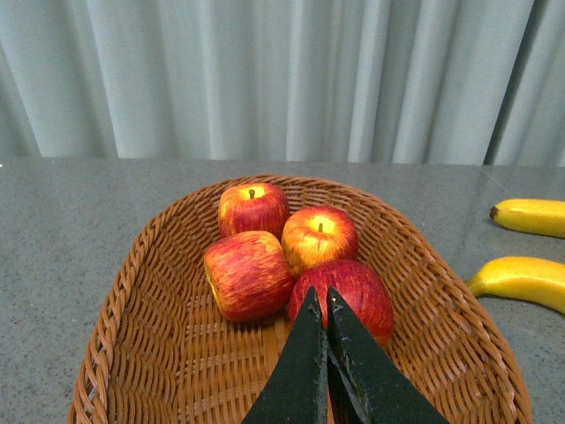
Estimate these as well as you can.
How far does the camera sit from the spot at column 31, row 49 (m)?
0.536 m
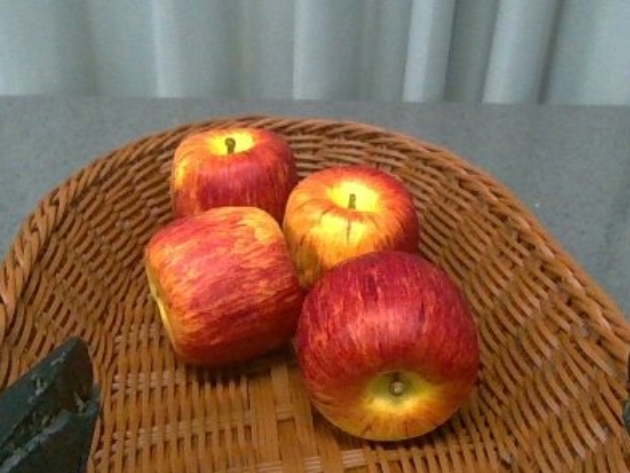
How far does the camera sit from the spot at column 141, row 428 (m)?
0.261 m
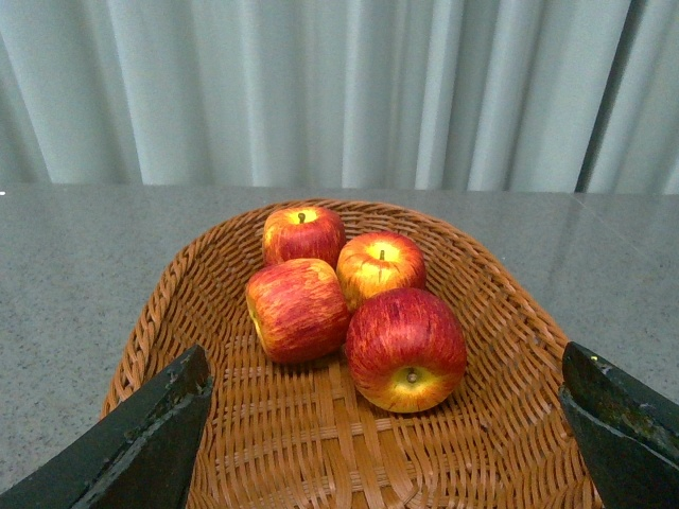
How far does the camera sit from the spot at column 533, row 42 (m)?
0.553 m
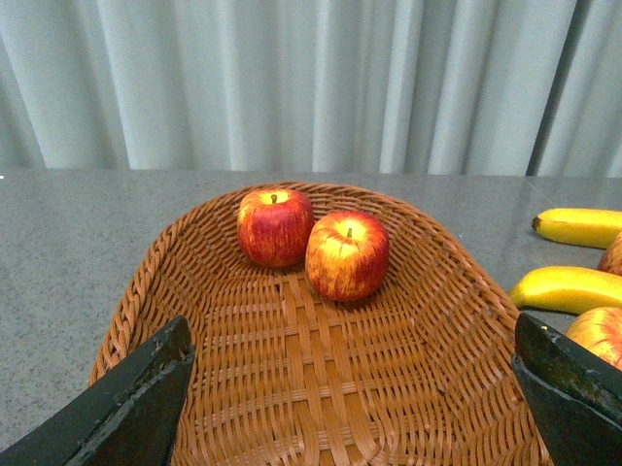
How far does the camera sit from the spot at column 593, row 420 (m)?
0.072 m
